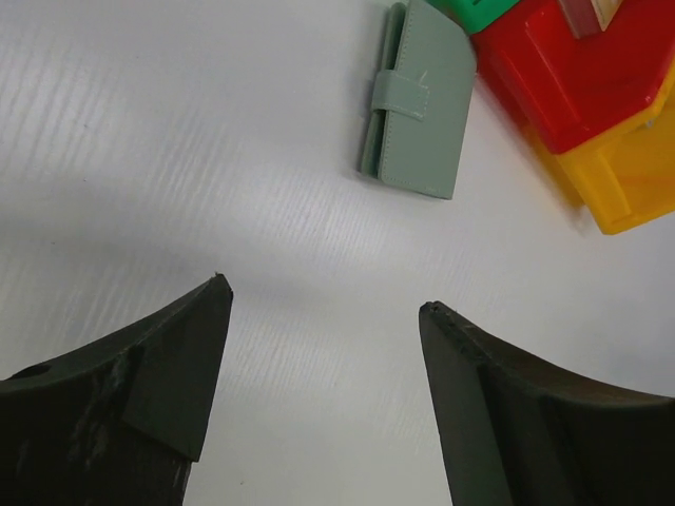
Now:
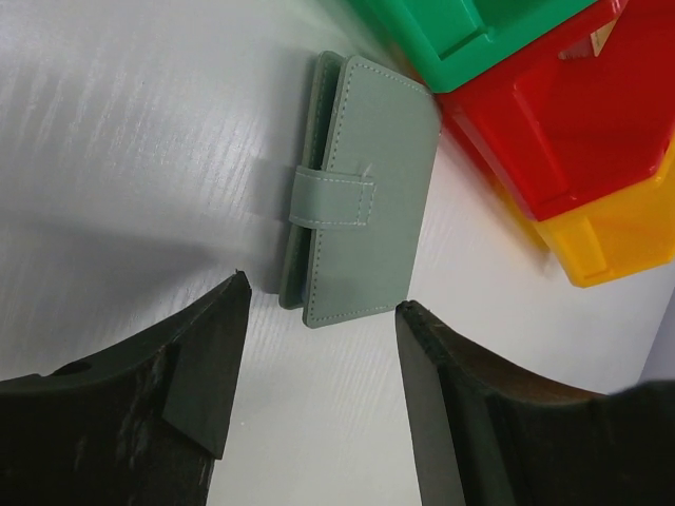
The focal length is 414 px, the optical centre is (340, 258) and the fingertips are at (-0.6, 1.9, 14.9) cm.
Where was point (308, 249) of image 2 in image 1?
[383, 126]
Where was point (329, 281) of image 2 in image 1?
[397, 152]
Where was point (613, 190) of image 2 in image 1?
[618, 121]
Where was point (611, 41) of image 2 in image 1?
[615, 20]
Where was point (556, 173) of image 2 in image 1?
[569, 106]
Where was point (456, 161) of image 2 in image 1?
[492, 108]
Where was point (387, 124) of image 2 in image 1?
[437, 50]
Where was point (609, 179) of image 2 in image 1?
[614, 112]
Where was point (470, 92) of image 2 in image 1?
[496, 31]
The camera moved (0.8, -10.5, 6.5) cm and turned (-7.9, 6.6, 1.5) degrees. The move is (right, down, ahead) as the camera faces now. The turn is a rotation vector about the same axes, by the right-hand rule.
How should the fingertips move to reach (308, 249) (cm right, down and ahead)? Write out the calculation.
Match in image 1: (383, 126)
Lens distortion: small
With the camera's turn undone = (383, 126) rotated by (7.9, -6.6, -1.5) degrees = (332, 60)
Shift in y = 60 - 249 = -189 px
Pixels from centre = 60 - 258 = -198 px
Depth = (focal length * move down - pixels from centre * move ahead) / shift = (414 * (-10.5) - (-198) * 6.5) / (-189) = (-4347 - (-1287)) / (-189) = -3060 / (-189) = 16.2 cm
Right of the camera = (x - centre x) * depth / focal length = (308 - 340) * 16.2 / 414 = -1.3 cm
Down from the camera = (y - centre y) * depth / focal length = (249 - 258) * 16.2 / 414 = -0.4 cm
Offset = (right, down, depth) - fingertips = (-1.3, -0.4, 16.2) - (-0.6, 1.9, 14.9) = (-0.7, -2.3, 1.3) cm
Between the fingers? no
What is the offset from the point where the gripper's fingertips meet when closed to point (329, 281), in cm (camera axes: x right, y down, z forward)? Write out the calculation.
Match in image 1: (397, 152)
Lens distortion: small
With the camera's turn undone = (397, 152) rotated by (7.9, -6.6, -1.5) degrees = (347, 89)
Shift in y = 89 - 281 = -192 px
Pixels from centre = 89 - 258 = -169 px
Depth = (focal length * move down - pixels from centre * move ahead) / shift = (414 * (-10.5) - (-169) * 6.5) / (-192) = (-4347 - (-1098.5)) / (-192) = -3248.5 / (-192) = 16.9 cm
Right of the camera = (x - centre x) * depth / focal length = (329 - 340) * 16.9 / 414 = -0.4 cm
Down from the camera = (y - centre y) * depth / focal length = (281 - 258) * 16.9 / 414 = 0.9 cm
Offset = (right, down, depth) - fingertips = (-0.4, 0.9, 16.9) - (-0.6, 1.9, 14.9) = (0.2, -1.0, 2.0) cm
Between the fingers? no
